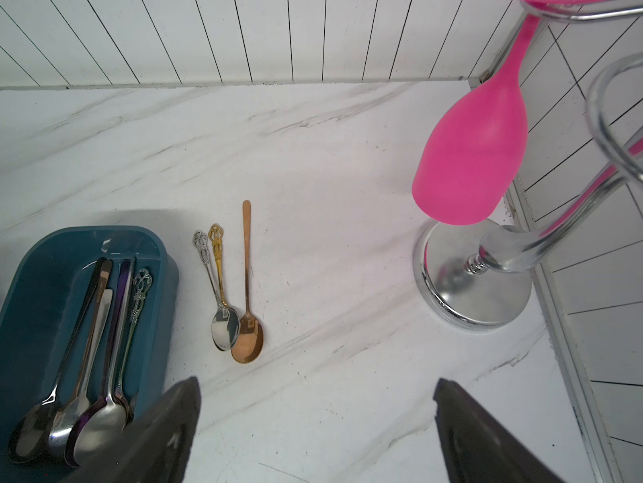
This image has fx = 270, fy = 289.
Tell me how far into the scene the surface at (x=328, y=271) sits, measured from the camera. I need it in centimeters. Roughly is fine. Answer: 37 cm
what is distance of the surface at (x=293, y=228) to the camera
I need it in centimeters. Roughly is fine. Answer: 39 cm
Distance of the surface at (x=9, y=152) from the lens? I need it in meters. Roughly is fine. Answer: 0.43 m
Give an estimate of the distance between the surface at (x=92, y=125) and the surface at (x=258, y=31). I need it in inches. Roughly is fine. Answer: 12 in
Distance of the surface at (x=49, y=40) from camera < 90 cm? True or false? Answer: true
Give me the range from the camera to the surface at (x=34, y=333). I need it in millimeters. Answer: 303 mm
